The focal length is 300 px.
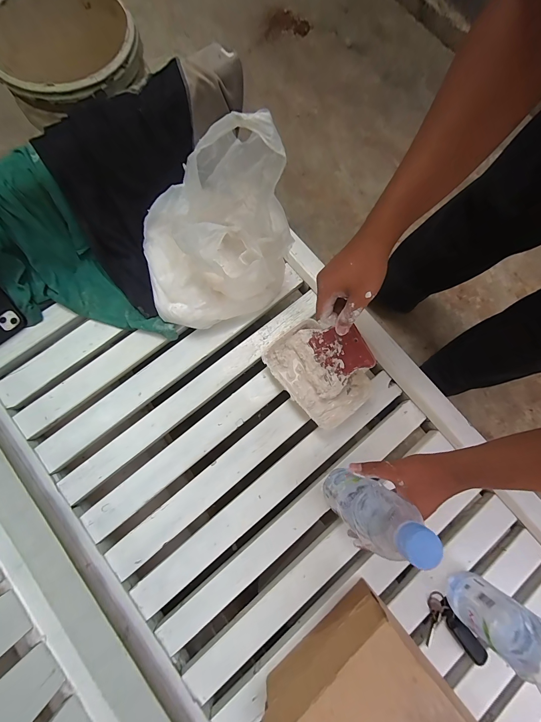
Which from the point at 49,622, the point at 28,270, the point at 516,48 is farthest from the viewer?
the point at 28,270

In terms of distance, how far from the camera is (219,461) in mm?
488

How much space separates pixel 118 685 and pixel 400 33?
7.507ft

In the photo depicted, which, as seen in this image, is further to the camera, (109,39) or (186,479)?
(109,39)

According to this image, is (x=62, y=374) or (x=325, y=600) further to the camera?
(x=62, y=374)

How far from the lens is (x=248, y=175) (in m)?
0.436

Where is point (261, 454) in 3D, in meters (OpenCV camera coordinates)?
(-0.016, 0.154, 0.489)

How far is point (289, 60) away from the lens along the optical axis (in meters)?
1.245

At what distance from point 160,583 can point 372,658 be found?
0.990 ft

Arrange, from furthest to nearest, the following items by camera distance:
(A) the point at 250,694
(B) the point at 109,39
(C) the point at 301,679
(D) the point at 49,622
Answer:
(B) the point at 109,39 > (A) the point at 250,694 > (C) the point at 301,679 > (D) the point at 49,622

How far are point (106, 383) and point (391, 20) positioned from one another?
6.492 feet

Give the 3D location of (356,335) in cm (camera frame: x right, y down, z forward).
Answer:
(13.3, -4.0, 46.0)

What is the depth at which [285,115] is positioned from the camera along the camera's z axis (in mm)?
1166

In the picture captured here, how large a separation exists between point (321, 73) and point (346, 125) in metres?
0.305

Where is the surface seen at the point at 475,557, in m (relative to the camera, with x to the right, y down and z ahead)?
(0.328, 0.314, 0.473)

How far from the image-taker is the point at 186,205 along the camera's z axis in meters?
0.470

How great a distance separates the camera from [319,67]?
1.245 metres

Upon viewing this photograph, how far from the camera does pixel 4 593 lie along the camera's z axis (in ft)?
1.036

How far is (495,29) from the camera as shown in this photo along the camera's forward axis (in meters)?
0.244

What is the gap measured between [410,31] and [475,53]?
1.693 m

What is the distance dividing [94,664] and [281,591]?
304mm

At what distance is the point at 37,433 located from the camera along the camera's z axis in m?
0.487

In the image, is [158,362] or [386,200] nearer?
[386,200]
